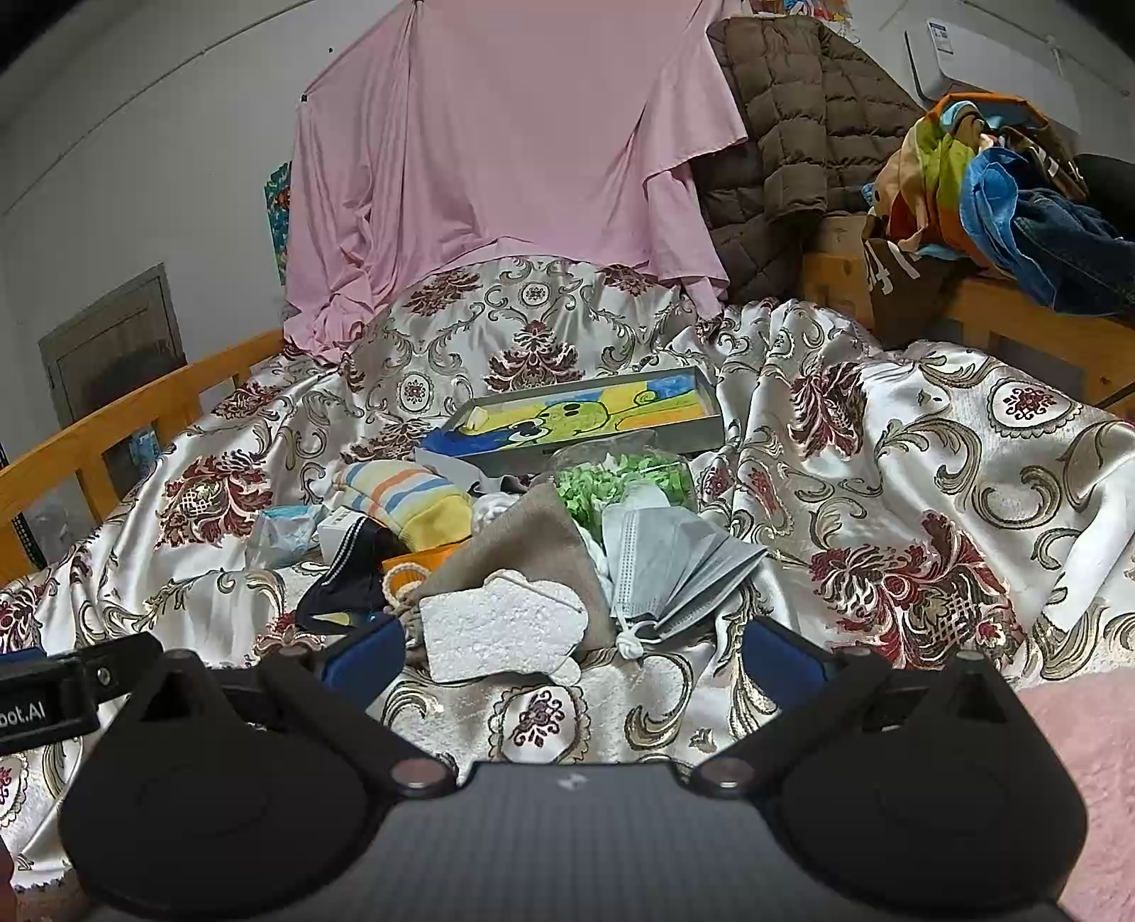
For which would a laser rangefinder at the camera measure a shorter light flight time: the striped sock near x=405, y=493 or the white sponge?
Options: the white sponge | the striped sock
the white sponge
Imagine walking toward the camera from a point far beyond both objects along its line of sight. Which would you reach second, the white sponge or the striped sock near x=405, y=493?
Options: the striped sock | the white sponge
the white sponge
